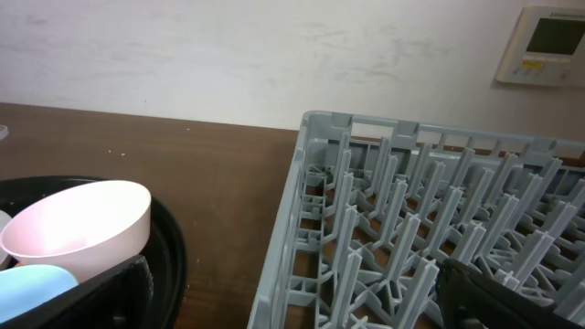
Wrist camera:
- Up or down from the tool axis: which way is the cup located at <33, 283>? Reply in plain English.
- To aim directly at the cup located at <33, 283>, the end effector must shift, in its own frame, down.
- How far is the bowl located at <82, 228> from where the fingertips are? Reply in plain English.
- 32.9 cm in a straight line.
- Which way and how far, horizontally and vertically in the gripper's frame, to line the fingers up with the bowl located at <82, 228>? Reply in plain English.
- The gripper should go 23.2 cm left and 13.0 cm down.
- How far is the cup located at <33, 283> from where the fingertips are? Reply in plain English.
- 18.4 cm in a straight line.
